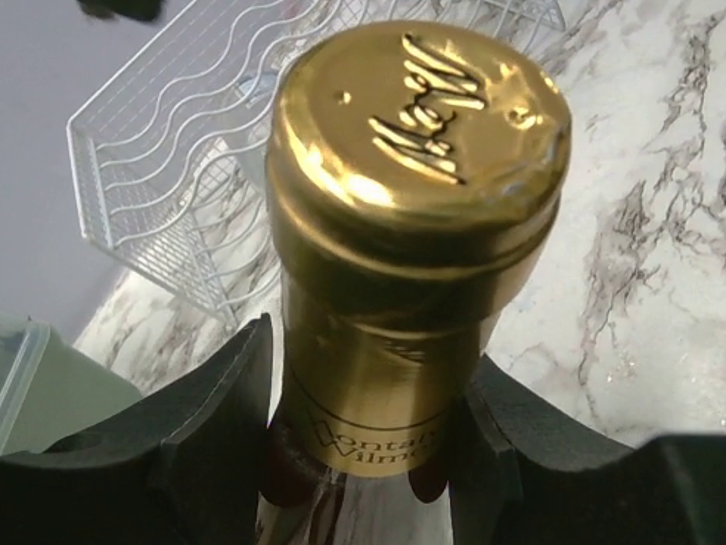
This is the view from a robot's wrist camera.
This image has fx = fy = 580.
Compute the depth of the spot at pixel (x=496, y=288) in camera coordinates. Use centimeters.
7.0 centimeters

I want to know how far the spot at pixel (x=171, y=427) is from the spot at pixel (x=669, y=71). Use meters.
0.416 meters

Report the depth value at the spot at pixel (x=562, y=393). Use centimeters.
31.6 centimeters

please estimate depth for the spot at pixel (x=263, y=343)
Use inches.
5.1 inches

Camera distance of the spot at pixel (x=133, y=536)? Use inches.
2.5 inches

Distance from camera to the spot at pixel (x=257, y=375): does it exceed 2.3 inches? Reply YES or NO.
YES

